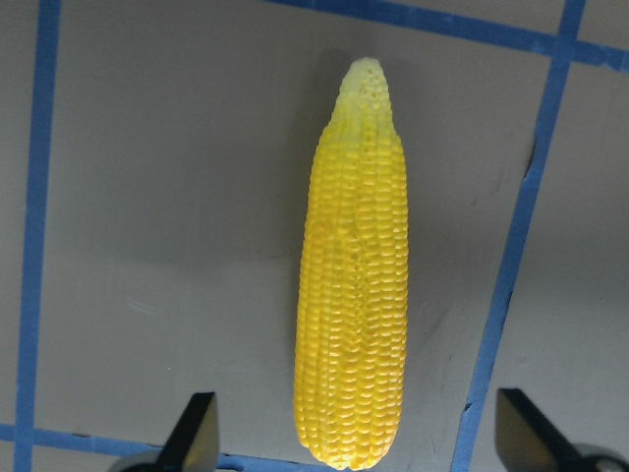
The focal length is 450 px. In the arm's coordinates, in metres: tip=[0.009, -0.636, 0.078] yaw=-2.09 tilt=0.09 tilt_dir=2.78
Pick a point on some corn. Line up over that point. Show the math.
Corn: at (350, 351)
Where the gripper would land: (345, 357)
Gap right in the picture ≈ 0.003 m
Gap up in the picture ≈ 0.003 m
Picture right, in the arm's axes = (cos(yaw), sin(yaw)) = (cos(-2.09), sin(-2.09)) = (-0.496, -0.868)
Picture up, in the arm's axes = (-sin(yaw), cos(yaw)) = (0.868, -0.496)
Move = gap right * picture right + gap up * picture up = 0.003 * (-0.496, -0.868) + 0.003 * (0.868, -0.496) = (0.001, -0.004) m
Target = tip + move = (0.009, -0.636) + (0.001, -0.004) = (0.010, -0.640) m
Length of the move = sqrt(0.001^2 + (-0.004)^2) = 0.004 m
Lined up before the move (within 0.02 m)? 0.004 < 0.02, so yes
